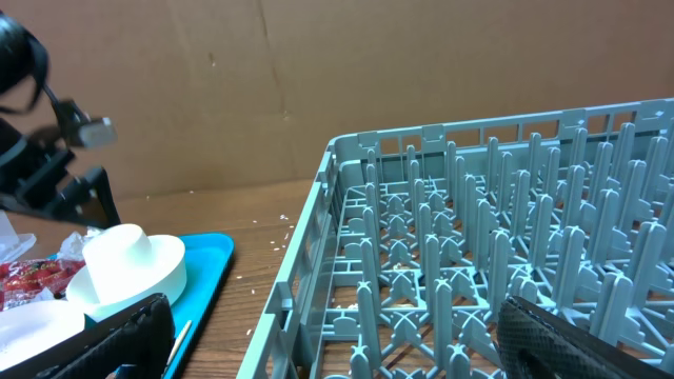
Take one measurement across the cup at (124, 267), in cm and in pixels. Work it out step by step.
Actual size: about 11.5 cm
Edges: (74, 278), (184, 256)
Size in the image = sqrt((184 - 74)^2 + (278 - 256)^2) = 112 px
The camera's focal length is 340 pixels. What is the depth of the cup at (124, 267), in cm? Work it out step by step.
Depth = focal length * actual size / size in the image = 340 * 11.5 / 112 = 34.9 cm
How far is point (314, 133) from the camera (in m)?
0.611
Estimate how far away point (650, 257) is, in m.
0.255
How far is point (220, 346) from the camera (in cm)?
32.1
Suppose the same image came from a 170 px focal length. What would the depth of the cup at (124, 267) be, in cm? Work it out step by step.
Depth = focal length * actual size / size in the image = 170 * 11.5 / 112 = 17.5 cm
